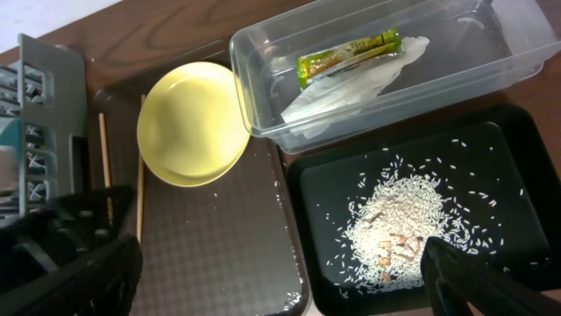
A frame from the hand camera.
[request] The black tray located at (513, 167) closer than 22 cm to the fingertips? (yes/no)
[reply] No
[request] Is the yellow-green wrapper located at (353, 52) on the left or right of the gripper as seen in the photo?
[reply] Confirmed: right.
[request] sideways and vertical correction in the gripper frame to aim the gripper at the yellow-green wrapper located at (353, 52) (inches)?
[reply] You'd move 3.7 in to the right and 1.7 in up.
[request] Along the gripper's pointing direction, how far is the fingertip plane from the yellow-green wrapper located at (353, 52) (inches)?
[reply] 12.4 in or so.
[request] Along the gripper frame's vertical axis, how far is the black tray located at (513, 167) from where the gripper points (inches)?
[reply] The TCP, moving up or down in the gripper's own frame to center on the black tray located at (513, 167), needs to go 2.9 in down.
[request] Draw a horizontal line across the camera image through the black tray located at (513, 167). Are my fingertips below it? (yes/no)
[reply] Yes.
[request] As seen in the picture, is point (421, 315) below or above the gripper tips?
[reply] Point (421, 315) appears below the gripper tips in the picture.
